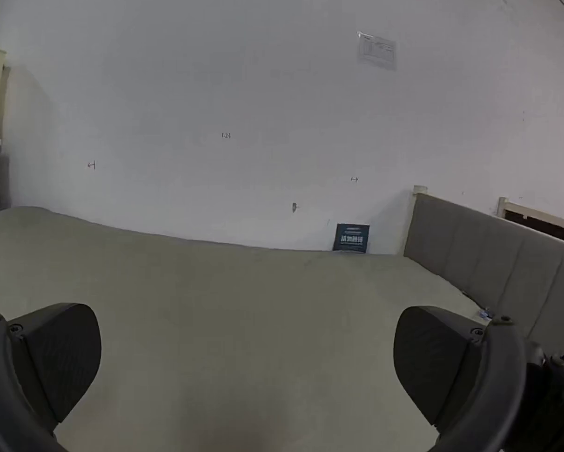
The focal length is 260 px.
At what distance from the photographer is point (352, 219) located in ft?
4.10

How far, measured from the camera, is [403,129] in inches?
45.79

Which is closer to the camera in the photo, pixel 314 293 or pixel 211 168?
pixel 314 293

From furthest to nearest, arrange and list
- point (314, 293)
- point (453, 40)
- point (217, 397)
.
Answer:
point (453, 40)
point (314, 293)
point (217, 397)

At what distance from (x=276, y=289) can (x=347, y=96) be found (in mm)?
876

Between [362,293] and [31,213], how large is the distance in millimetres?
1481

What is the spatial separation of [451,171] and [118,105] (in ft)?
5.69

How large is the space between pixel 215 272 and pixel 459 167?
54.30 inches

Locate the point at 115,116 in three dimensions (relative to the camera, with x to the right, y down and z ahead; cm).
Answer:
(-73.9, -46.5, 93.9)

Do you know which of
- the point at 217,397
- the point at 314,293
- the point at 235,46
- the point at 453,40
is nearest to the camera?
the point at 217,397

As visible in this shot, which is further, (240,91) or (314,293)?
(240,91)

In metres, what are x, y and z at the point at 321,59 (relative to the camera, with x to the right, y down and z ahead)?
(0.197, -0.727, 1.009)

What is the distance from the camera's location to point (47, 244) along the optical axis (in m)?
0.70

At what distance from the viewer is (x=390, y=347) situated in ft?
1.90

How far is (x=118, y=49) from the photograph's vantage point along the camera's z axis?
0.84 metres

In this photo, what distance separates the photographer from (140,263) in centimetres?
80.0

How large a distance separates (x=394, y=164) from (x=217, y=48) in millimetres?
991

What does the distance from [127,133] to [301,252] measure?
3.066ft

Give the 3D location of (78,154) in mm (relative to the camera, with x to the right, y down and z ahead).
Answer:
(-954, -297, 959)

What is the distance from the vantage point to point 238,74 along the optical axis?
3.205 ft

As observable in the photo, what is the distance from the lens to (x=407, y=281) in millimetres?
931

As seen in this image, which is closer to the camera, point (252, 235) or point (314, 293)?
point (314, 293)

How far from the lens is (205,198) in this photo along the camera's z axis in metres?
1.11
